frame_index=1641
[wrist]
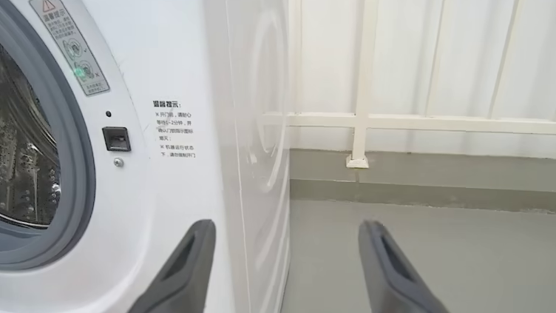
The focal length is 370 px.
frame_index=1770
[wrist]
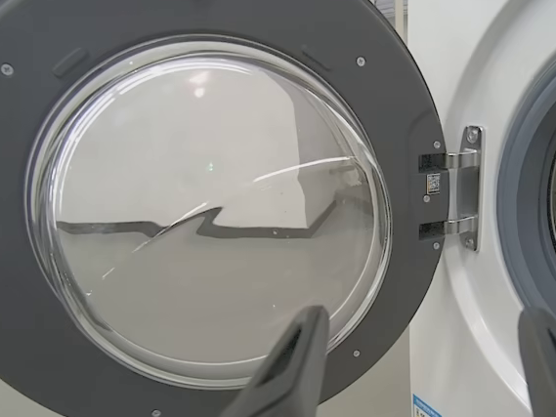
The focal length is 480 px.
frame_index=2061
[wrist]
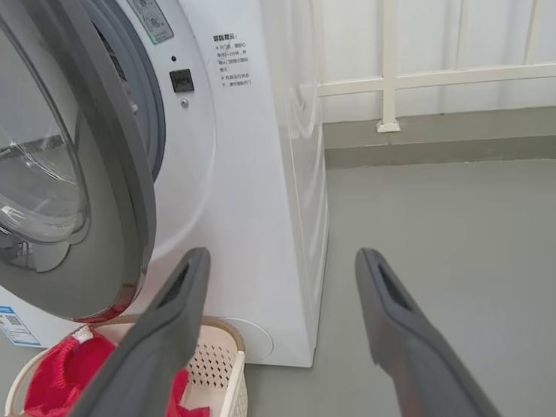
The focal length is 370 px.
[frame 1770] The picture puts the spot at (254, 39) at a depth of 442 millimetres.
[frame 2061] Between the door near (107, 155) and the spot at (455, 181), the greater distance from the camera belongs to the spot at (455, 181).
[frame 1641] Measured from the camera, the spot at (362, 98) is 1231 millimetres away.
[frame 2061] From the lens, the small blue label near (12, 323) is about 668 millimetres away.
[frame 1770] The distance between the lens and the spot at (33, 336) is 459 millimetres.
